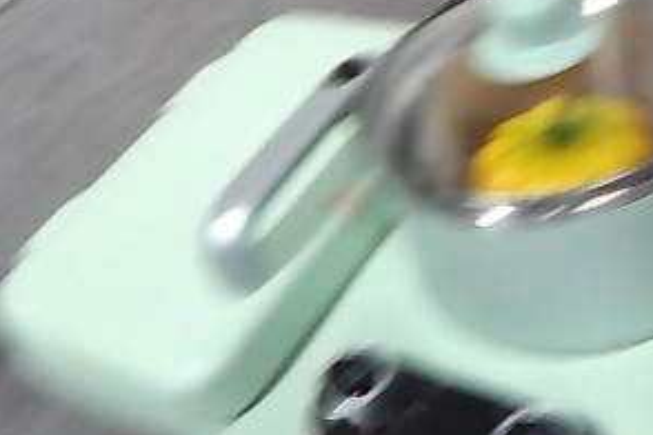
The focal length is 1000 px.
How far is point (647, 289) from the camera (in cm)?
39.4
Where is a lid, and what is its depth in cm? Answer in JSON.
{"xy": [556, 92], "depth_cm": 41.6}
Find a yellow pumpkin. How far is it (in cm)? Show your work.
Pixel: (565, 143)
Opposite edges: (470, 170), (648, 115)
Size in the image = √((648 - 470)² + (170 - 115)²) = 186 px
True size ≈ 8.2 cm
Depth = focal length · true size / size in the image = 1000 · 8.2 / 186 = 44.1 cm
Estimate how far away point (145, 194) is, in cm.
53.5
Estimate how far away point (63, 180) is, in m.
0.732
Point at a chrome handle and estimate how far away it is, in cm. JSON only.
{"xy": [229, 243], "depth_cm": 44.3}
